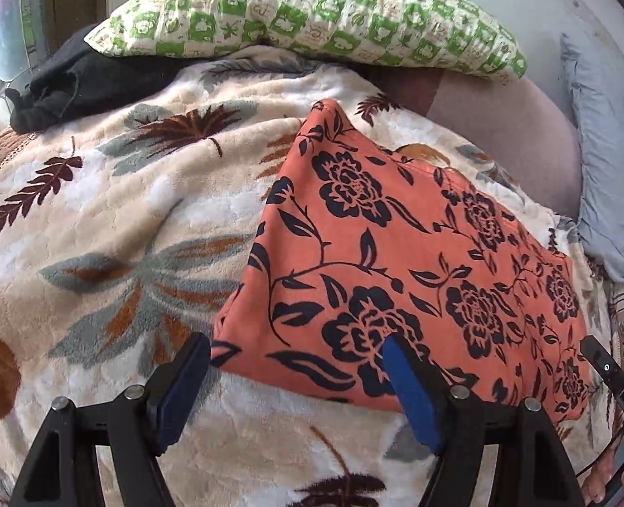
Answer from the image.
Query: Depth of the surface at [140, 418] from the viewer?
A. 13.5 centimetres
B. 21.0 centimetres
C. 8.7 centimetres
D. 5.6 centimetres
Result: D.
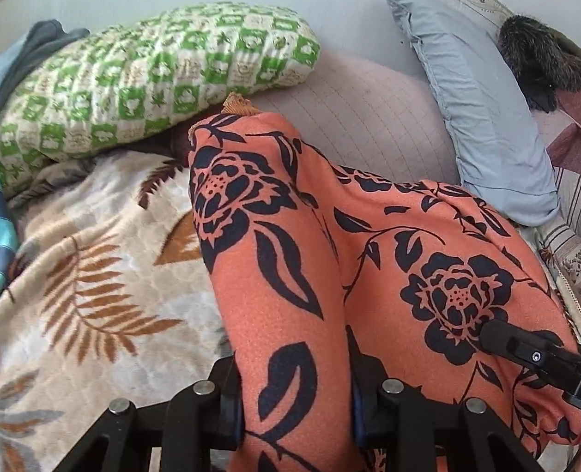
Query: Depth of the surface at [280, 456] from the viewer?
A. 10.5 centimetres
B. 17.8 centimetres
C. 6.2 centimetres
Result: C.
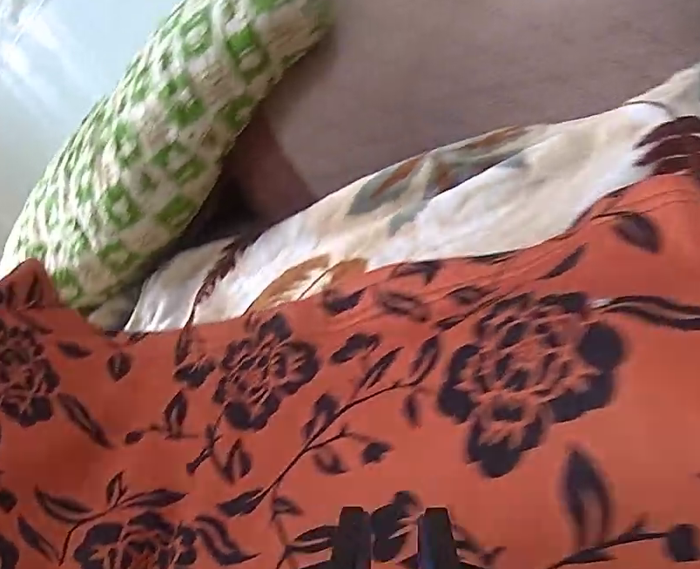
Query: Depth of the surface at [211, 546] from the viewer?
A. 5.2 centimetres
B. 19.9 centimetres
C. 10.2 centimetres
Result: B.
